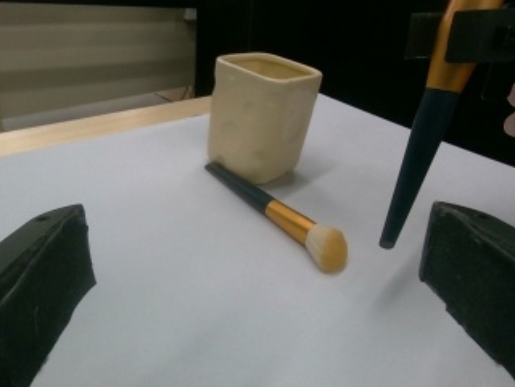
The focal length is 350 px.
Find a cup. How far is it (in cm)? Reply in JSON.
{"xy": [266, 87], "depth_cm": 28.9}
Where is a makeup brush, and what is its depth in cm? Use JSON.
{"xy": [321, 237], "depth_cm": 26.2}
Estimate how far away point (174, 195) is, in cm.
32.0
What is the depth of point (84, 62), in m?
1.410
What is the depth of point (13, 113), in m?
1.338
